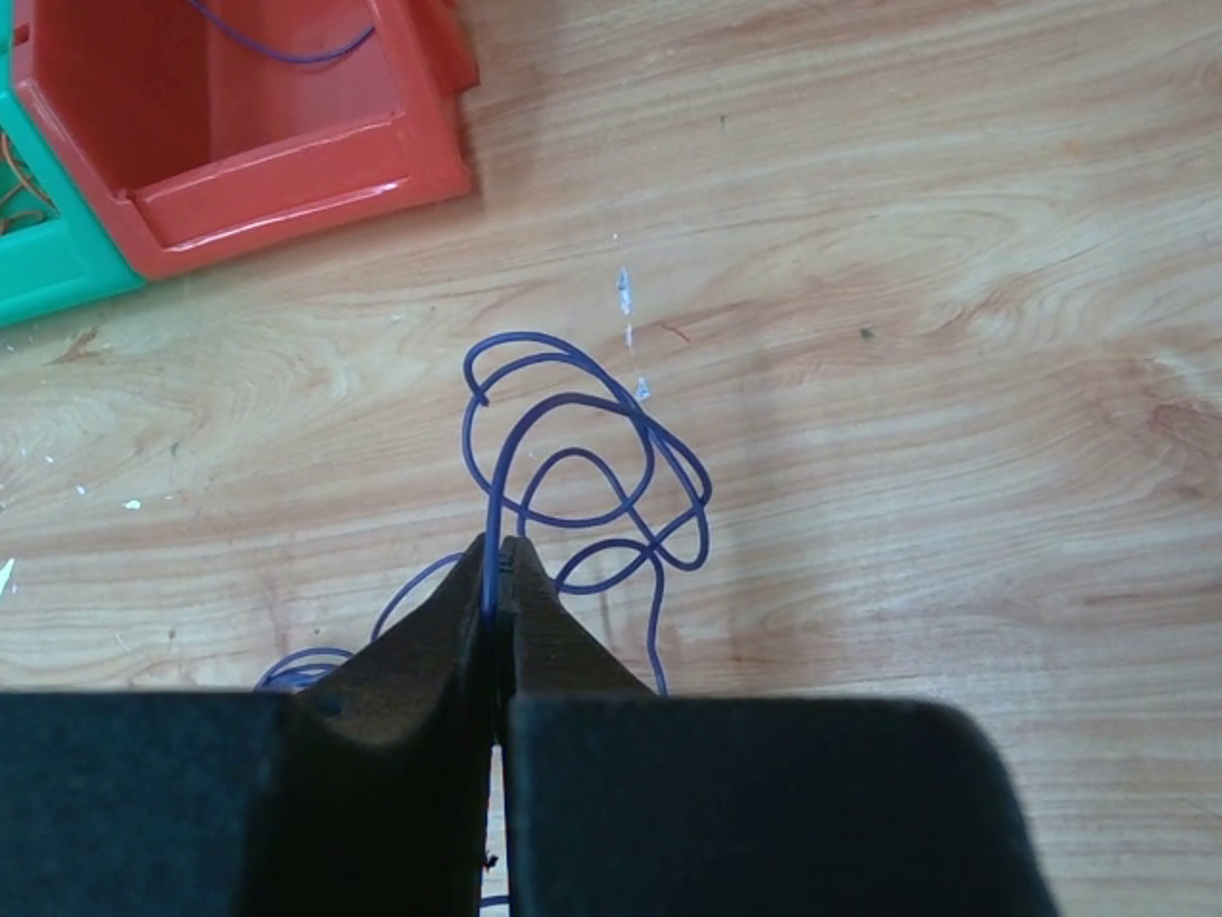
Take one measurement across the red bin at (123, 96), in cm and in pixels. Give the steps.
Real size ≈ 12.5 cm
Edge pixels: (47, 138), (459, 138)
Size in the image = 459 − 47 = 412 px
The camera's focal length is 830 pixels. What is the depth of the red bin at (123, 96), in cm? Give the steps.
Depth = focal length × real size ÷ size in the image = 830 × 12.5 ÷ 412 = 25.2 cm
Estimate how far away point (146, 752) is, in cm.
3.2
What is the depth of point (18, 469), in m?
0.318
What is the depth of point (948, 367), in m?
0.222
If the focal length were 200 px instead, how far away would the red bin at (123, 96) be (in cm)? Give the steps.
Depth = focal length × real size ÷ size in the image = 200 × 12.5 ÷ 412 = 6.1 cm
